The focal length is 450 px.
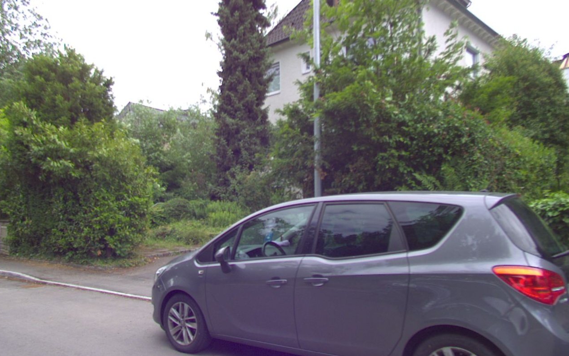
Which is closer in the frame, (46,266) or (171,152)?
(46,266)

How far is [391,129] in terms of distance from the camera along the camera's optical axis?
7.35m

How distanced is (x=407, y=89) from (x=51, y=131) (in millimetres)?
8472

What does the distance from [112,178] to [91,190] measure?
5.92 ft

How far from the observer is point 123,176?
1087cm

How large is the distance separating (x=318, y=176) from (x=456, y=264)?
5.54 metres

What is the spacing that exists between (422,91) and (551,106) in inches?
218

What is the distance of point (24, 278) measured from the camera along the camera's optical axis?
9493 millimetres

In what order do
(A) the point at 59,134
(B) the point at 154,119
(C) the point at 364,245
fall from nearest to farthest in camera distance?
(C) the point at 364,245, (A) the point at 59,134, (B) the point at 154,119

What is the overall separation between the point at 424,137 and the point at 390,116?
0.59 metres

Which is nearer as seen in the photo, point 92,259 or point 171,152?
point 92,259

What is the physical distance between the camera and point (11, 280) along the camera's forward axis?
382 inches

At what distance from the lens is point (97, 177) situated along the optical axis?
10573 mm

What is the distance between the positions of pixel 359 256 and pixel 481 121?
4431 mm

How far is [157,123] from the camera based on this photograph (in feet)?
74.8

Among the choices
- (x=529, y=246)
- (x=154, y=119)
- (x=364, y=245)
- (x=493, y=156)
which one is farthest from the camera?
(x=154, y=119)

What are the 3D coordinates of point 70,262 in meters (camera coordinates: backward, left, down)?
(-11.28, 5.71, 2.20)

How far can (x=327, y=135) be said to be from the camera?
7.89 meters

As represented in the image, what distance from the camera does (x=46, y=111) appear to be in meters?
11.1

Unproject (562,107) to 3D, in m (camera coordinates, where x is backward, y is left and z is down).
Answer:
(-11.89, -6.53, -1.62)

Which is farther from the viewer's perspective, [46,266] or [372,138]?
[46,266]

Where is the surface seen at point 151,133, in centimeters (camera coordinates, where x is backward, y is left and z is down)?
(-2277, 689, -227)

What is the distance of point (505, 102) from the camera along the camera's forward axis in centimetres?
819
